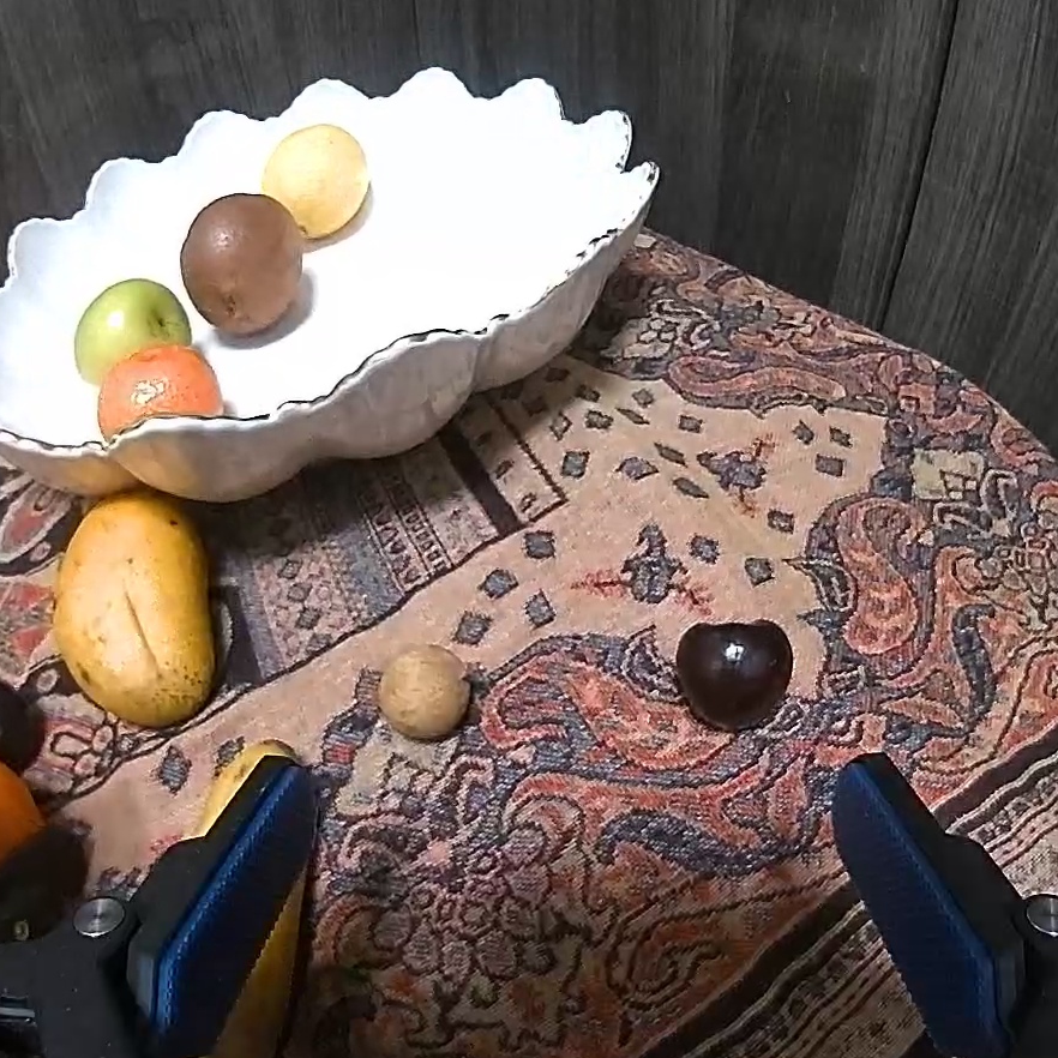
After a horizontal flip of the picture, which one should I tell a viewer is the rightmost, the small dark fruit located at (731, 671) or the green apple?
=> the green apple
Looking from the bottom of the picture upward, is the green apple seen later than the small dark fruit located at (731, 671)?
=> yes
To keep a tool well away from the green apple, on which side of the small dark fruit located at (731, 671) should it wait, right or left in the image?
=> right
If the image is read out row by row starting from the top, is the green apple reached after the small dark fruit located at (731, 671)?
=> no
